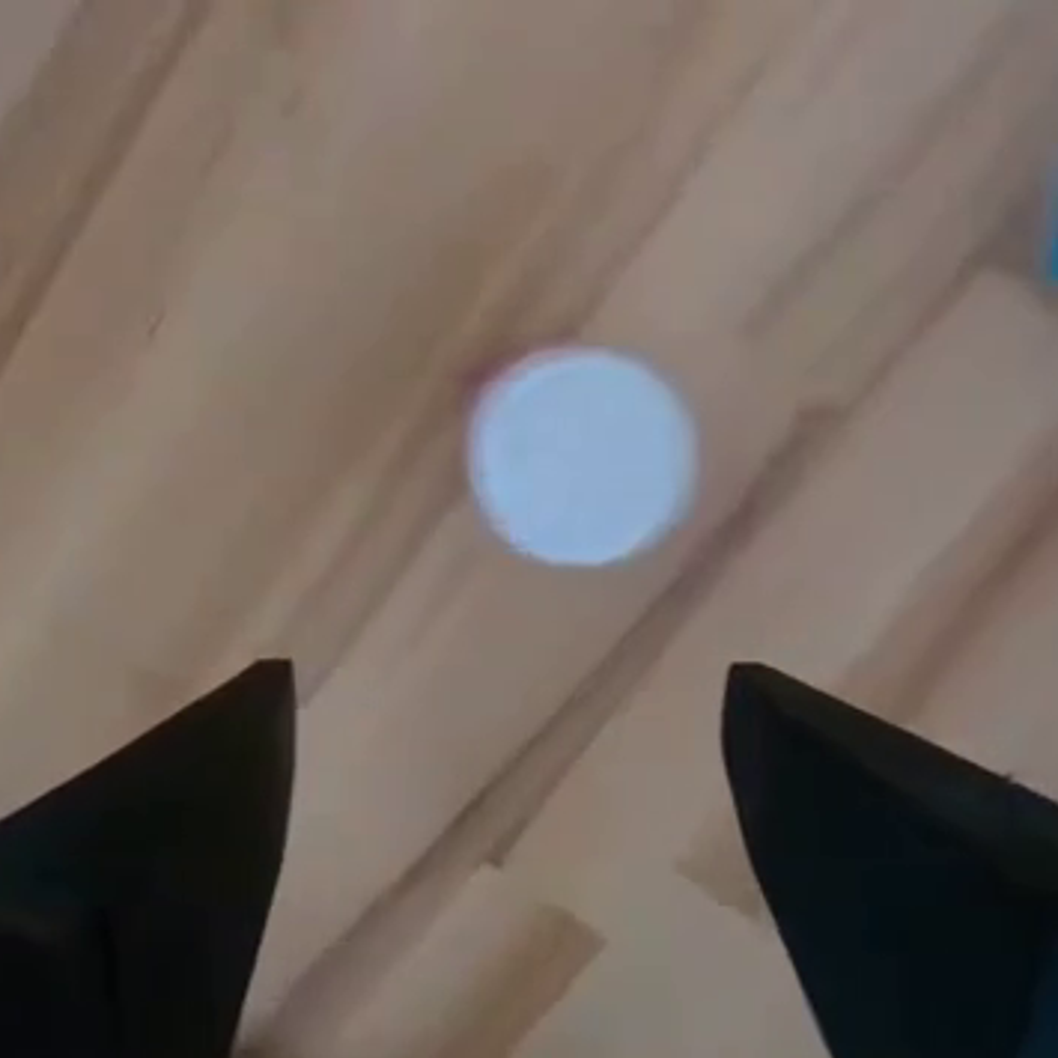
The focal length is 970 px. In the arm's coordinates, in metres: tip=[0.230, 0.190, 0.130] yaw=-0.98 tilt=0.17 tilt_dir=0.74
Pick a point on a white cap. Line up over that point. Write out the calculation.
White cap: pixel (582, 448)
Spot straight below the gripper: (494, 520)
Error right in the image ~ 0.013 m
Error up in the image ~ 0.025 m
Image right, in the arm's axes = (cos(yaw), sin(yaw)) = (cos(-0.98), sin(-0.98)) = (0.557, -0.830)
Image up, in the arm's axes = (-sin(yaw), cos(yaw)) = (0.830, 0.557)
Move = error right * image right + error up * image up = 0.013 * (0.557, -0.830) + 0.025 * (0.830, 0.557) = (0.028, 0.003) m
Goal = tip + move = (0.230, 0.190) + (0.028, 0.003) = (0.258, 0.193) m
Length of the move = sqrt(0.028**2 + 0.003**2) = 0.028 m
Already lined up (within 0.02 m)? 0.028 >= 0.02, so no
